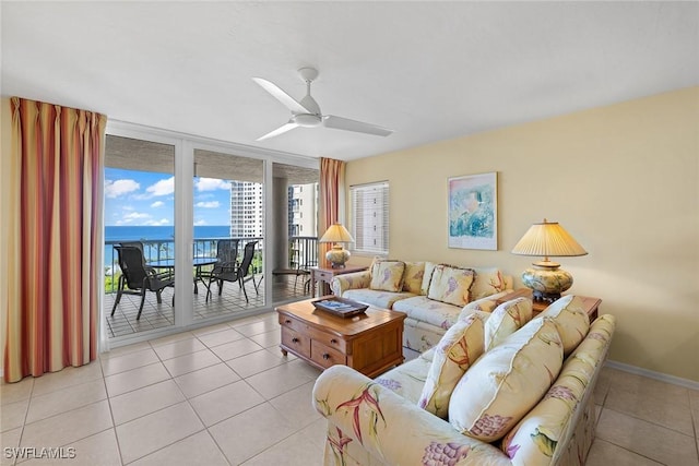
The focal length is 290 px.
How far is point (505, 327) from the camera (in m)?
1.414
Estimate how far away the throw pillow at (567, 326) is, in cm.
149.5
